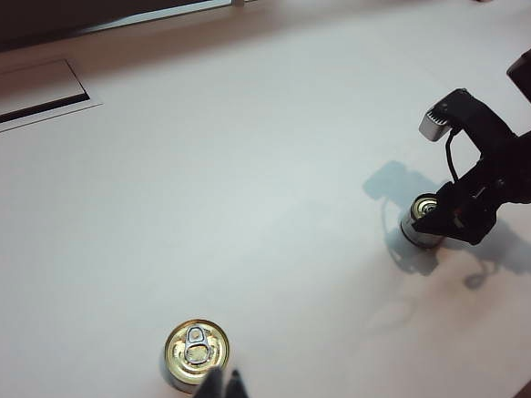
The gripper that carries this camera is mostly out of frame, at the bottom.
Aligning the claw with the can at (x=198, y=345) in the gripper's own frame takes 0.044 metres left and 0.157 metres down.
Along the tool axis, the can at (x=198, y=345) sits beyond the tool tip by 0.164 metres.
